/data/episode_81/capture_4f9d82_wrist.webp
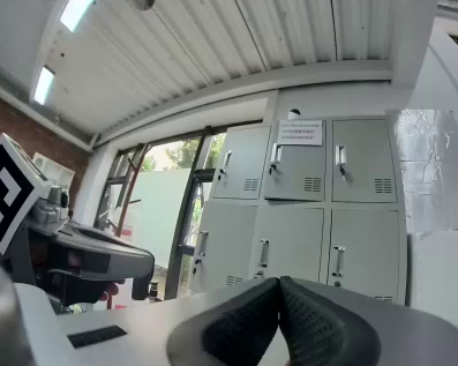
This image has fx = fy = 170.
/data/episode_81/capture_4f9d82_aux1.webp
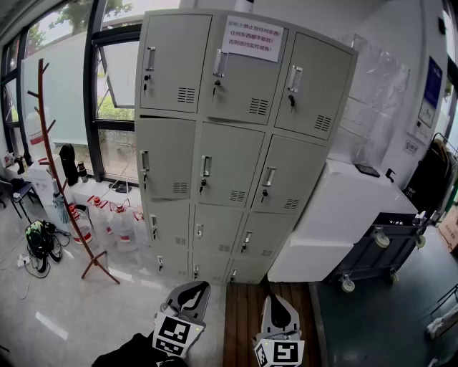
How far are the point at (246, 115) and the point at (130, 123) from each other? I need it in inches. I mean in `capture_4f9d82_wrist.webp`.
88.1 inches.
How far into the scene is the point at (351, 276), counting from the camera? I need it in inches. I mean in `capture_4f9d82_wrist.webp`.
18.2 inches.
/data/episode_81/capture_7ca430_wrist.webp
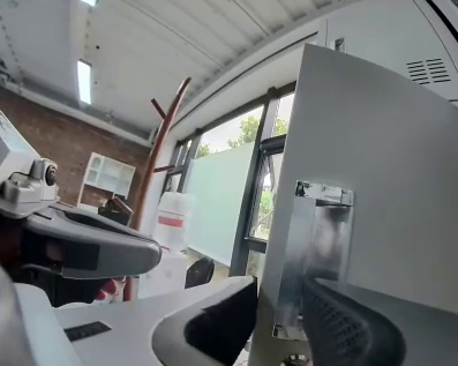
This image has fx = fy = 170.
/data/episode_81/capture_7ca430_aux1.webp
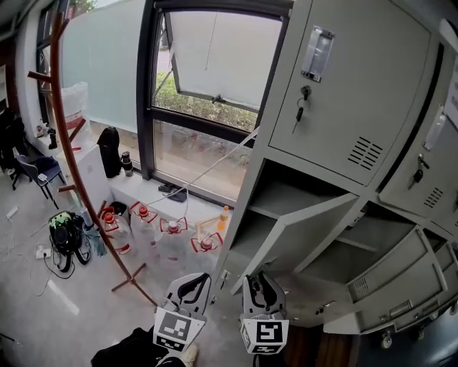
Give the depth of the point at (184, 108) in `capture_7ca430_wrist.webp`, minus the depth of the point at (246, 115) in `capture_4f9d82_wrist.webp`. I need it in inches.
32.3 inches.
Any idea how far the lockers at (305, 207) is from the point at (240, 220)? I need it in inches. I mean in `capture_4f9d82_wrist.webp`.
11.5 inches.
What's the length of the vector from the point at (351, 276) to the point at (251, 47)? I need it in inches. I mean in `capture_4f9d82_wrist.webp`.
79.5 inches.
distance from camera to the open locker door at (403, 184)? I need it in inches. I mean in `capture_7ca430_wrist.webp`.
3.5 inches.
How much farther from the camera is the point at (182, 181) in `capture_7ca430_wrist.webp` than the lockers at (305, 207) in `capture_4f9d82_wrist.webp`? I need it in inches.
94.3 inches.
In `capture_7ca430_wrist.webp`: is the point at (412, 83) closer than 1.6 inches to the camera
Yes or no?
No.
